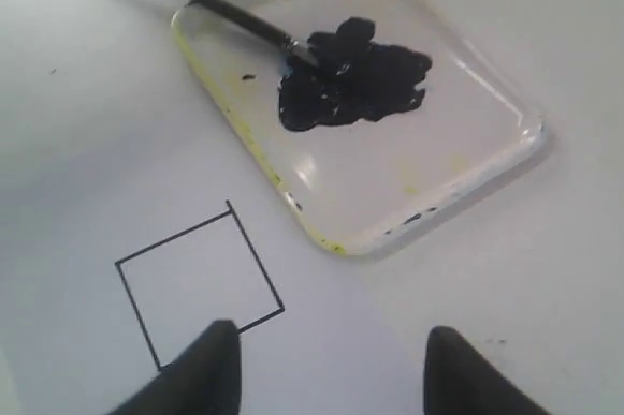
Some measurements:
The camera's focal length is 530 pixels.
> To get the square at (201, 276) more centred, should the arm rotate the camera a bit right?
No.
> Annotating this image, I draw a line starting at the gripper and ending at the handle. Does it head left or right?
Left.
> To drop the square out of the shot soonest, which way should the camera pan, left or right?
Right.
